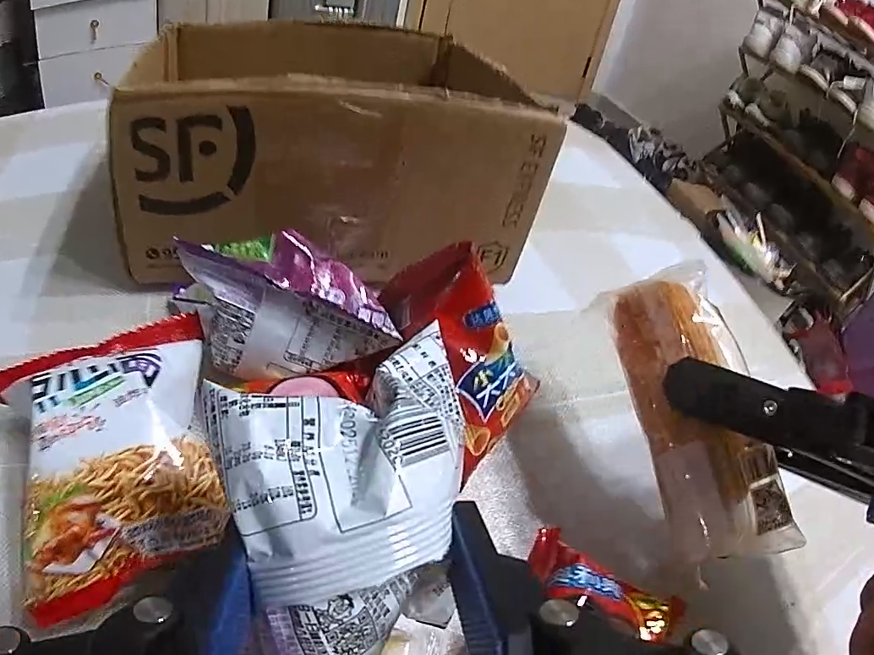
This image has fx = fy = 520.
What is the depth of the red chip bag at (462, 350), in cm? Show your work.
Actual span ≈ 8.0 cm
Opposite edges: (422, 260), (501, 435)
Span in pixels = sqrt((501 - 422)^2 + (435 - 260)^2) = 192 px
Distance from the camera = focal length * actual span / span in pixels = 520 * 8.0 / 192 = 21.7 cm
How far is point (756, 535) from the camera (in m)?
0.14
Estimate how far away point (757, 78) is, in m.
1.25
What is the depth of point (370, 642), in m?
0.10
